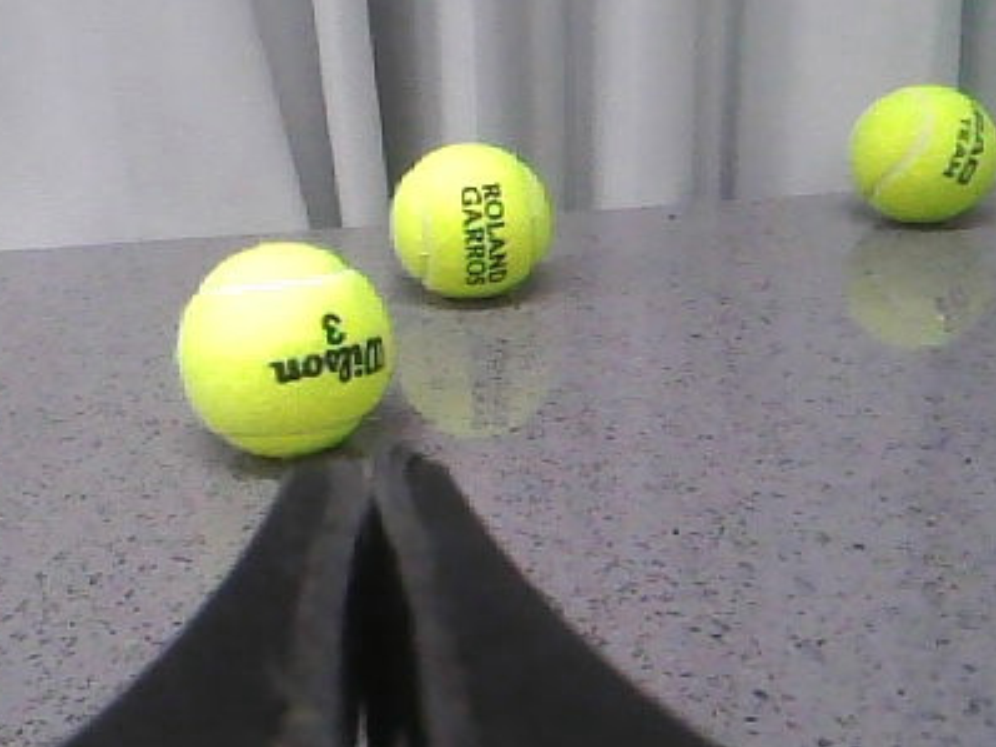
Estimate the Wilson tennis ball near (288,351)'s real width, not how big it looks in the image.
(a) 6.6 cm
(b) 13.9 cm
(c) 29.2 cm
(d) 3.2 cm
(a)
How far does the camera sit from the Wilson tennis ball near (288,351)?
(a) 36.1 cm
(b) 20.5 cm
(a)
